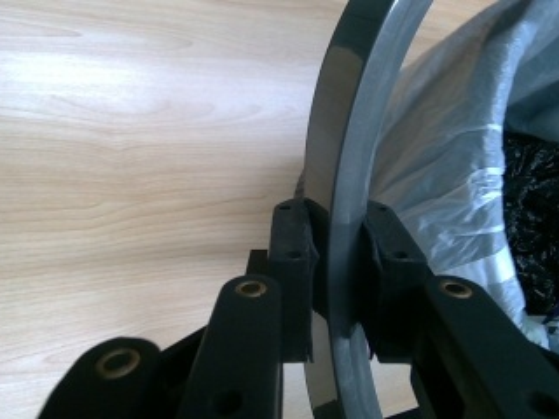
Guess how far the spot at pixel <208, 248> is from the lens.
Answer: About 14.9 in
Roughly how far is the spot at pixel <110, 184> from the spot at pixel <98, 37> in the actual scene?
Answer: About 5.4 in
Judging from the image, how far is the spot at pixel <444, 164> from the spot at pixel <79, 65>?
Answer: About 13.0 in
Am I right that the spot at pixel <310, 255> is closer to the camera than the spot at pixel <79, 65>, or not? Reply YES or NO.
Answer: YES
